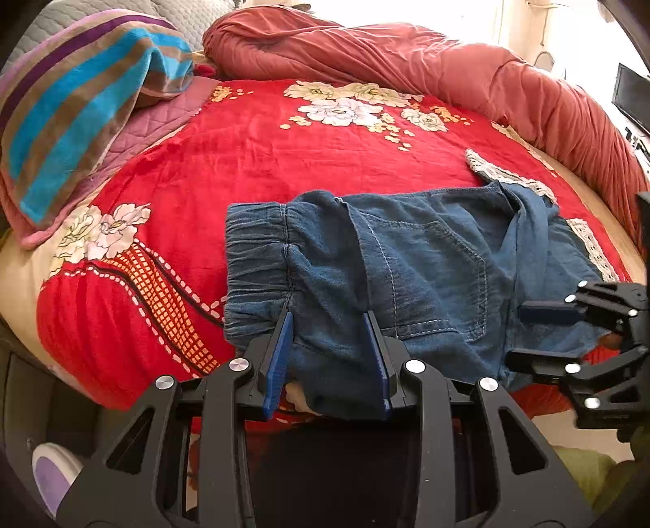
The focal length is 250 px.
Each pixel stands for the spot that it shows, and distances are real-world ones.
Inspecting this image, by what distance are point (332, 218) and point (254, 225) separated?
48 millimetres

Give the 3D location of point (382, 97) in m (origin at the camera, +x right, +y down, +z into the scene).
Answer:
(0.136, -0.382, 0.489)

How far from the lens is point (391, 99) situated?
19.97 inches

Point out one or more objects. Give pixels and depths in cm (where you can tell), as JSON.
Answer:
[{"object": "striped blanket", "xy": [73, 102]}, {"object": "rolled red quilt", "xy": [447, 61], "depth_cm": 48.1}, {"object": "red floral bedspread", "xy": [264, 154], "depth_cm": 29.2}]

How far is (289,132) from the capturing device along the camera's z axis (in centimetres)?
33.6

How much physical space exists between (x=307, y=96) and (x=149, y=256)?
0.48 m

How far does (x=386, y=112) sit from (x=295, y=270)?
0.45 metres

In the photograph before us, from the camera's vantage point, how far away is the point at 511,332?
142 mm

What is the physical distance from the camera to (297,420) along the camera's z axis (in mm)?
127

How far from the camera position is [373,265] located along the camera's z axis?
0.429ft

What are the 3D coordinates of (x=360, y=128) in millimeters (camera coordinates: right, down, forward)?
(57, -209, 358)

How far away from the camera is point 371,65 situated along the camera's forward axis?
516 millimetres

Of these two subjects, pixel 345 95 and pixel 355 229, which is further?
pixel 345 95

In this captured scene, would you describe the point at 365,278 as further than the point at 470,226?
No

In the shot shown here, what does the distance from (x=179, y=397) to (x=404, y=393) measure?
0.07 m

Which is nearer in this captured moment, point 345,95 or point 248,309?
point 248,309

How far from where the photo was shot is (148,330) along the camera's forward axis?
13.7 cm

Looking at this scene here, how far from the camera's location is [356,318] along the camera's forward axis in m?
0.12
